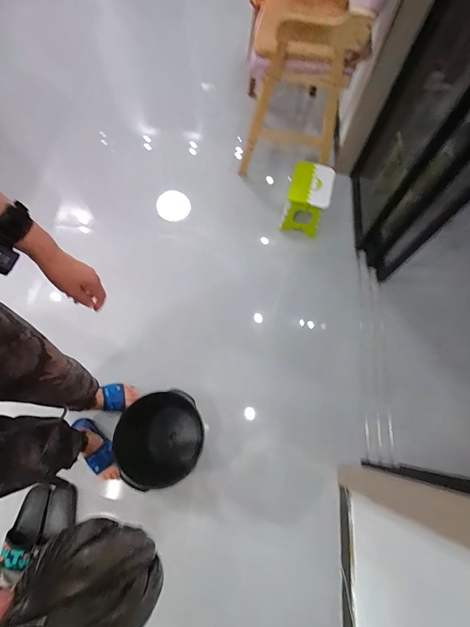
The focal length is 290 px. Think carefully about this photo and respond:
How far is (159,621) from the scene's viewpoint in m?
0.824

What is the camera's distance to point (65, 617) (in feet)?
0.936

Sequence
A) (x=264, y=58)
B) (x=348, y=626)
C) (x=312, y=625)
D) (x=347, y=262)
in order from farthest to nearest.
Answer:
(x=347, y=262) > (x=264, y=58) > (x=348, y=626) > (x=312, y=625)

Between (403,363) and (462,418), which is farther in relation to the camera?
(403,363)

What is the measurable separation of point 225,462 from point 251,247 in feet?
4.181

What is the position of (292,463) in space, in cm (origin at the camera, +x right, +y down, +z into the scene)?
(19.1, 50.3, 97.6)

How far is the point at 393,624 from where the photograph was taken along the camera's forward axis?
78.6cm

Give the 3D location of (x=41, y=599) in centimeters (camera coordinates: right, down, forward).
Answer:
(-19.0, 28.1, 28.6)

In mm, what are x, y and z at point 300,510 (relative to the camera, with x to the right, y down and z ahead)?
(203, 614, 906)

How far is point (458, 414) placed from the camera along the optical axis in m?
0.946

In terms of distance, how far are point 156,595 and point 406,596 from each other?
2.645ft

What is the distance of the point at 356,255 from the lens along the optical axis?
1.346 meters

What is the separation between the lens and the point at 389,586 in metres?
0.818

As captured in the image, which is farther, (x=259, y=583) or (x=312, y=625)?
(x=259, y=583)

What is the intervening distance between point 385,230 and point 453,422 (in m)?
0.753

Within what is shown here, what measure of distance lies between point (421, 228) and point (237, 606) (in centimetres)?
140.6

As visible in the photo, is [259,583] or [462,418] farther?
[462,418]

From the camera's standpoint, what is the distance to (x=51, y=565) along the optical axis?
1.044 ft

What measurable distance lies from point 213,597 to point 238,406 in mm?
543

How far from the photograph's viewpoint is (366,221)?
1.204 meters

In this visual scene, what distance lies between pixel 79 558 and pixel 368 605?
92.6 cm

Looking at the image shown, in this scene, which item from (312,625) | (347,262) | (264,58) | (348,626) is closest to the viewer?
(312,625)

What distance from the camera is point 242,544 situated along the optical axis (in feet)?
2.960
